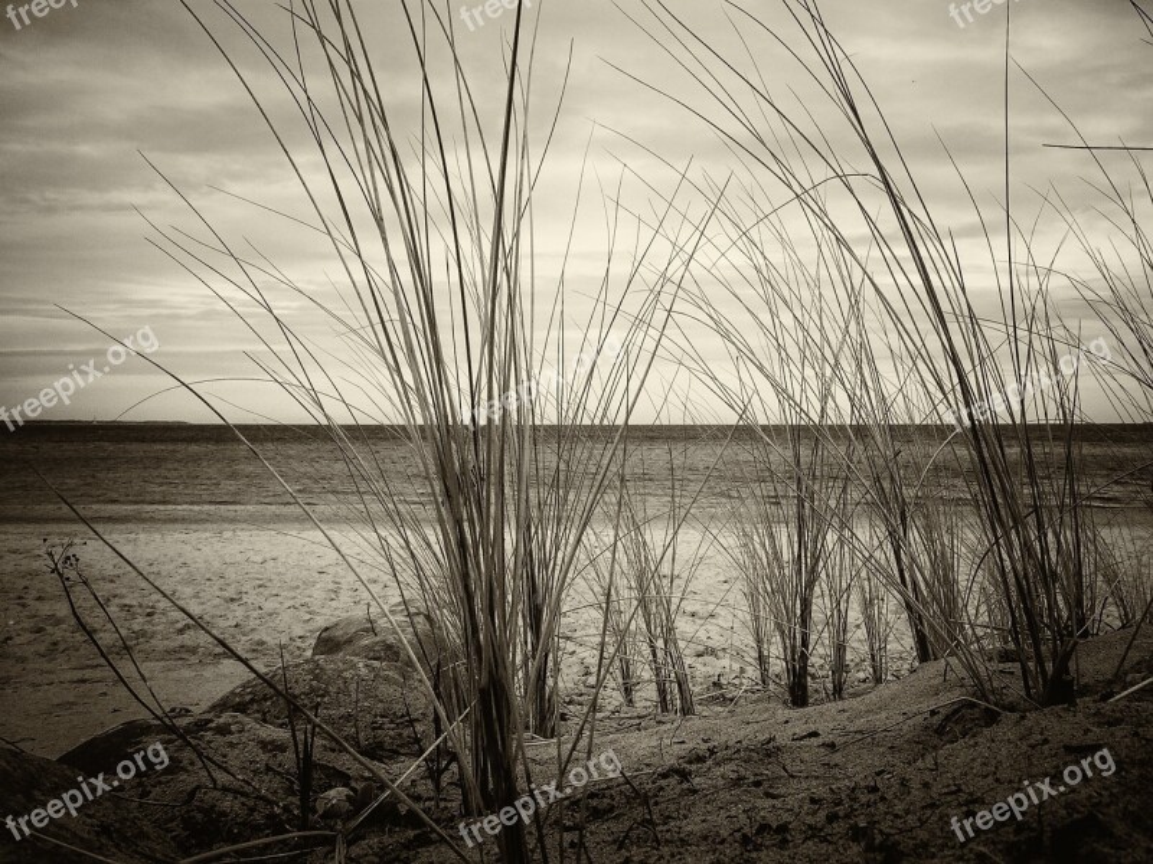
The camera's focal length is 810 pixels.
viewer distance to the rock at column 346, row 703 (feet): 5
